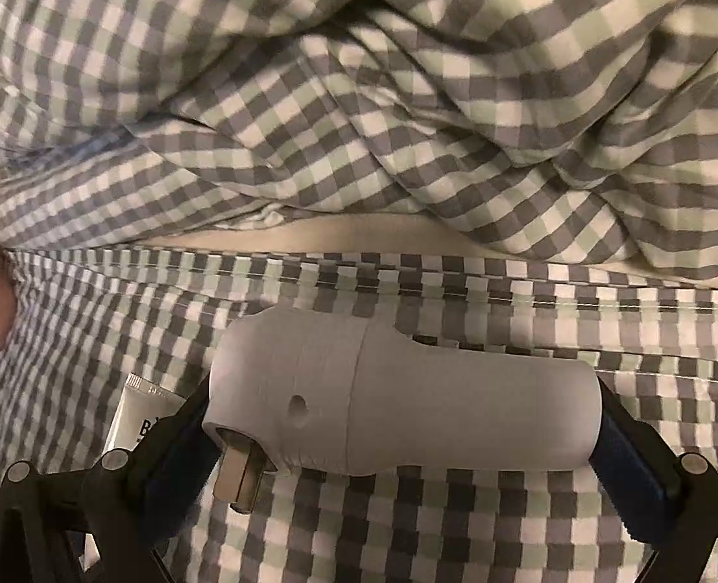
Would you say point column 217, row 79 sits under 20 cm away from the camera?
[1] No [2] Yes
2

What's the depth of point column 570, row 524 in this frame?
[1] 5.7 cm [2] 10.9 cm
2

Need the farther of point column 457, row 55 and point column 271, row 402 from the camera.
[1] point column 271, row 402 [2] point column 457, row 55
2

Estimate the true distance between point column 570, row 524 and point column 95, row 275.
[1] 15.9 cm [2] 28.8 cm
2

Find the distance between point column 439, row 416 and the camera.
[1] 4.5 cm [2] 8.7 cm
2

